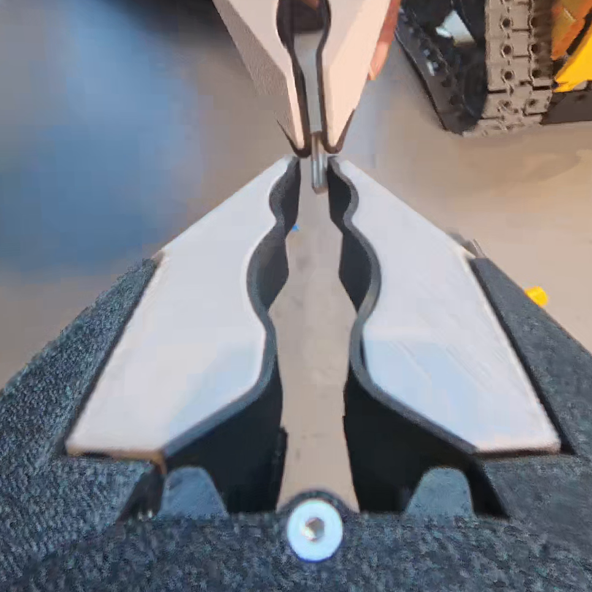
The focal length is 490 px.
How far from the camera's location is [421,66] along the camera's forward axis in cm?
26.4

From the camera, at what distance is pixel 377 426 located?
0.249 ft

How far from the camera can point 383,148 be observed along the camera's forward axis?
24.3 centimetres

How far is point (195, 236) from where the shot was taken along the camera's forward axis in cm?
10.2

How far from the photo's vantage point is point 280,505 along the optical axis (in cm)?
17.5

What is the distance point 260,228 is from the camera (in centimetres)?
10.3

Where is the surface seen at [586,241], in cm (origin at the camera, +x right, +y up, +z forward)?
(14.3, 2.8, 23.3)

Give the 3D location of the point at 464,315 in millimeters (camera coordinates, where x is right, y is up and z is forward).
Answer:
(28, -2, 83)

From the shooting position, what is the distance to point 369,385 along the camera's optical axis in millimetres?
74

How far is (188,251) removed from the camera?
3.86 inches

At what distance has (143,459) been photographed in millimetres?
68
